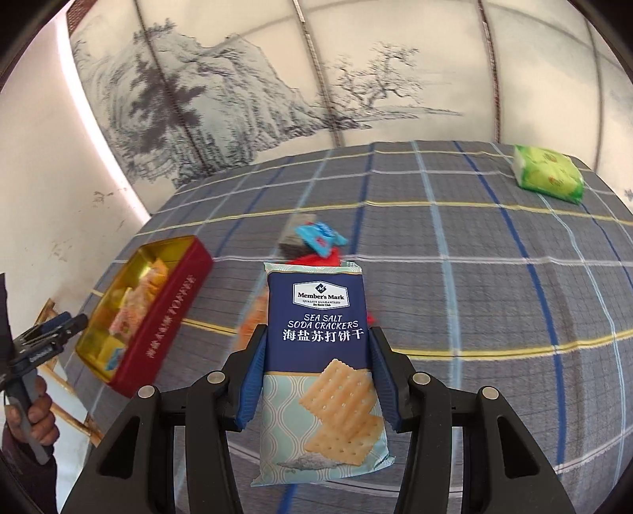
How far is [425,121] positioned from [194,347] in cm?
72.9

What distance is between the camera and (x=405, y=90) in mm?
495

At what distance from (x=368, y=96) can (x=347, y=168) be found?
30.6 cm

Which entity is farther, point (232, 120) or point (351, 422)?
point (232, 120)

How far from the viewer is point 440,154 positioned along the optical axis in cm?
41.5

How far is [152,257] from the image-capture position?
0.38 metres

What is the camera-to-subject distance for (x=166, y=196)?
0.91m

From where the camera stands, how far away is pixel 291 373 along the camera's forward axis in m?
0.10

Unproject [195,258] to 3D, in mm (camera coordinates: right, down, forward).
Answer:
(-165, -13, 299)

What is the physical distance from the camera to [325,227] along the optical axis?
27.0 centimetres

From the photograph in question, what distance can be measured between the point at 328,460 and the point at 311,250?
21.9 cm

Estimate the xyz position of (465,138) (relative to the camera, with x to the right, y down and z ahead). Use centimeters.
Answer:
(42.3, -37.1, 52.9)

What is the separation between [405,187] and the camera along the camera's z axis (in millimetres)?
348

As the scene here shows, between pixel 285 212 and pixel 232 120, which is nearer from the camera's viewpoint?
pixel 285 212

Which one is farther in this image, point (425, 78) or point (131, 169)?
point (131, 169)

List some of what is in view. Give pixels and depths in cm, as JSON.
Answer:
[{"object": "cracker packet", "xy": [319, 356], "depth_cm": 10.7}, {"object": "counter", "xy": [475, 277], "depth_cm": 20.6}]

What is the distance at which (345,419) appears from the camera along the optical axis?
0.09m

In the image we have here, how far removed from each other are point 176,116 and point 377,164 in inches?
28.75
